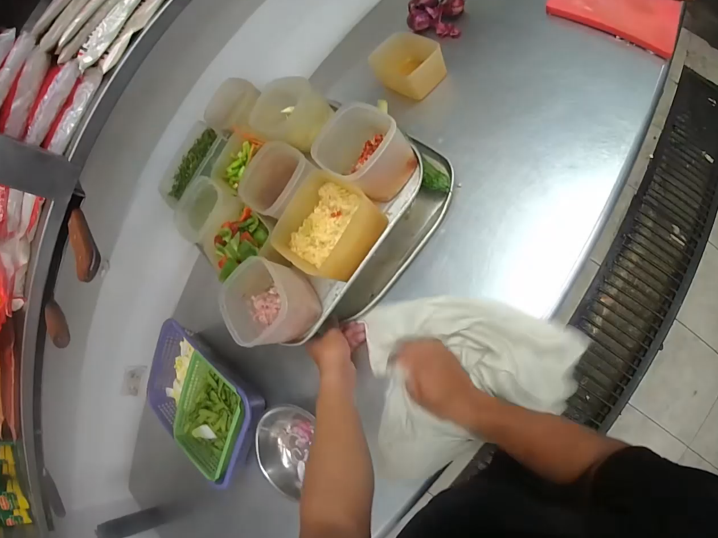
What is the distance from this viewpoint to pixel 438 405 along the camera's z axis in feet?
1.452

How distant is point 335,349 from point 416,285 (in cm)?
17.0

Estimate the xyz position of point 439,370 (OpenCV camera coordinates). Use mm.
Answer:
(110, 139, 456)

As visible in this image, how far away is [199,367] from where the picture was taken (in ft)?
2.211

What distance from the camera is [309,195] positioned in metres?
0.479

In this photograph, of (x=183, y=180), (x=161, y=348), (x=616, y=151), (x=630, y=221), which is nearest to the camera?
(x=616, y=151)

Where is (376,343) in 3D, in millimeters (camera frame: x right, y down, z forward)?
(28, 120, 554)

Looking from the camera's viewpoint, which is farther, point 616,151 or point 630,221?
point 630,221

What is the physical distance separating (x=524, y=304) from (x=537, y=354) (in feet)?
0.266

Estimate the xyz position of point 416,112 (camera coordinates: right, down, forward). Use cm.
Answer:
(10.4, -30.9, 63.2)

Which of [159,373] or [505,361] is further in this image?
[159,373]

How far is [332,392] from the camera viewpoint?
1.500 feet

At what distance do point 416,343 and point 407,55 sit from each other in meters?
0.530

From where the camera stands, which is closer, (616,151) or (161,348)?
(616,151)

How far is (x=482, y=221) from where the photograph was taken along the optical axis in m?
0.543

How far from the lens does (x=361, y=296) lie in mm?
593

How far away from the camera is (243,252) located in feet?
1.648

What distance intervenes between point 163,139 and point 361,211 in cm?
51.1

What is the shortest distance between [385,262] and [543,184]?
0.976 ft

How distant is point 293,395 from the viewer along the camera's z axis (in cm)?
64.5

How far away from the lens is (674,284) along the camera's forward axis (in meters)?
0.966

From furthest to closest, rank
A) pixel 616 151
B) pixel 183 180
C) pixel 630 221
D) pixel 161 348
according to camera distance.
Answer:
pixel 630 221 > pixel 161 348 > pixel 183 180 > pixel 616 151

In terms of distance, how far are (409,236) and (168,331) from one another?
23.44 inches
